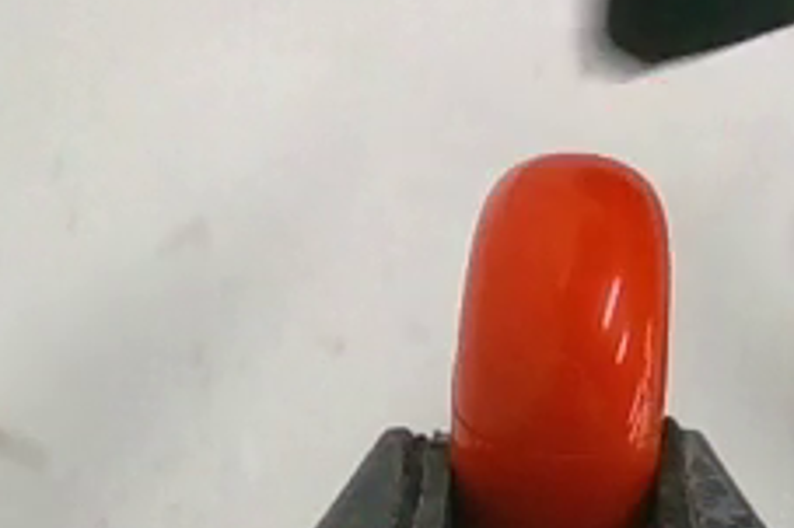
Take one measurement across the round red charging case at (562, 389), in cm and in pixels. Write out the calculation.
Actual size ≈ 2.0 cm
Endpoints: (452, 384), (665, 394)
Size in the image = sqrt((665 - 452)^2 + (394 - 384)^2) = 213 px
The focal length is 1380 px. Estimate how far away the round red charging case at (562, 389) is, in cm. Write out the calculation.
Distance = focal length * actual size / size in the image = 1380 * 2.0 / 213 = 13.0 cm
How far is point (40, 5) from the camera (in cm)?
39.2
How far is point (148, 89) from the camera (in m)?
0.398
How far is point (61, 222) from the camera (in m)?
0.352
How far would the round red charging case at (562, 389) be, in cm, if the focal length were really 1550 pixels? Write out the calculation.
Distance = focal length * actual size / size in the image = 1550 * 2.0 / 213 = 14.6 cm
